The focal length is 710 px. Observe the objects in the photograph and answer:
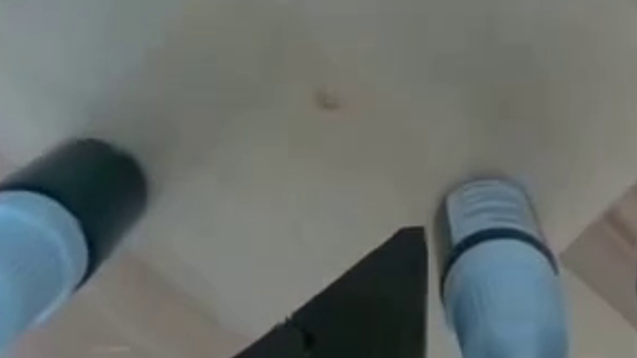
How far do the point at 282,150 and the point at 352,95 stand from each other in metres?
0.02

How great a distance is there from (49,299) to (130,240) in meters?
0.04

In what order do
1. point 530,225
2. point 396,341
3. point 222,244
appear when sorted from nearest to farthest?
point 396,341
point 530,225
point 222,244

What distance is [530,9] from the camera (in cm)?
11.5

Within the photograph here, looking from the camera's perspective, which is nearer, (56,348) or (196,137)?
(196,137)

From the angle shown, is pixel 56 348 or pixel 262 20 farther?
pixel 56 348

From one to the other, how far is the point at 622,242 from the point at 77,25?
10.3 cm

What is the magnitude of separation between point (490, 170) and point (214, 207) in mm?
50

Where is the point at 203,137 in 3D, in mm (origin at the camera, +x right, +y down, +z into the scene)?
(-19, -7, 130)

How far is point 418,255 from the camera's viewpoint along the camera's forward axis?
0.10 m

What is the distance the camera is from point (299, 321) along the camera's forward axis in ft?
0.26

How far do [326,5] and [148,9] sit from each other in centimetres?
2.9

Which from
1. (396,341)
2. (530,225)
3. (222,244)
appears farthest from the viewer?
(222,244)

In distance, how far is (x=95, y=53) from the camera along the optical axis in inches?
5.01

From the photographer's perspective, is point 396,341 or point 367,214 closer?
point 396,341

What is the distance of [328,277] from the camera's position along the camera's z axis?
5.40 inches

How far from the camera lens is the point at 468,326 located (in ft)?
0.32

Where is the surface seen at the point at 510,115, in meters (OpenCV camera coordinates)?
(0.034, -0.011, 0.121)

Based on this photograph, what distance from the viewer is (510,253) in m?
0.10

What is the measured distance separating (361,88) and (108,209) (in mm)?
44

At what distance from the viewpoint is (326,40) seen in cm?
12.1

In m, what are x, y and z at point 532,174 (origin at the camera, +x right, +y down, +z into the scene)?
(0.039, -0.001, 0.125)

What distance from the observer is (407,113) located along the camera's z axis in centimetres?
12.4
